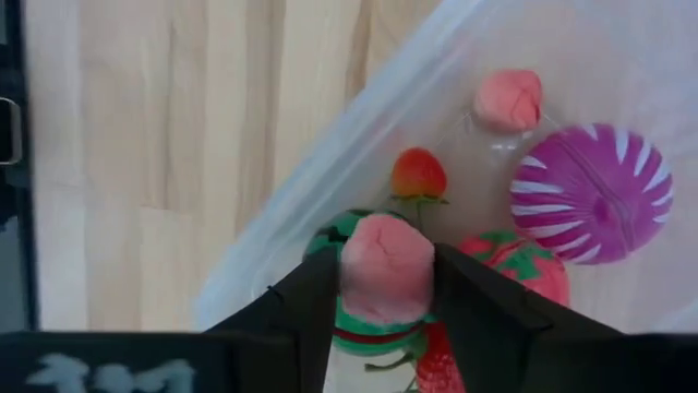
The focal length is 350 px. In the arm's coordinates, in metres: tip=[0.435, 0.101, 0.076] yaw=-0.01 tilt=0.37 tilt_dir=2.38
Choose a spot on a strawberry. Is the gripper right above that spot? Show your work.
Strawberry: at (420, 176)
Going straight down, the gripper lands at: (384, 258)
Gap right in the picture ≈ 0.007 m
Gap up in the picture ≈ 0.024 m
Picture right, in the arm's axes = (cos(yaw), sin(yaw)) = (cos(-0.01), sin(-0.01)) = (1.000, -0.010)
Picture up, in the arm's axes = (-sin(yaw), cos(yaw)) = (0.010, 1.000)
Move = gap right · picture right + gap up · picture up = 0.007 · (1.000, -0.010) + 0.024 · (0.010, 1.000) = (0.007, 0.024) m
Goal = tip + move = (0.435, 0.101) + (0.007, 0.024) = (0.442, 0.125) m
Length of the move = √(0.007² + 0.024²) = 0.025 m
Lined up (within 0.02 m)? 0.025 ≥ 0.02, so no
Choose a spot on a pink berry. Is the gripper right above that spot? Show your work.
Pink berry: at (509, 99)
Going straight down, the gripper lands at: (384, 258)
Gap right in the picture ≈ 0.040 m
Gap up in the picture ≈ 0.055 m
Picture right, in the arm's axes = (cos(yaw), sin(yaw)) = (cos(-0.01), sin(-0.01)) = (1.000, -0.010)
Picture up, in the arm's axes = (-sin(yaw), cos(yaw)) = (0.010, 1.000)
Move = gap right · picture right + gap up · picture up = 0.040 · (1.000, -0.010) + 0.055 · (0.010, 1.000) = (0.041, 0.055) m
Goal = tip + move = (0.435, 0.101) + (0.041, 0.055) = (0.476, 0.156) m
Length of the move = √(0.041² + 0.055²) = 0.069 m
Lined up (within 0.02 m)? 0.069 ≥ 0.02, so no
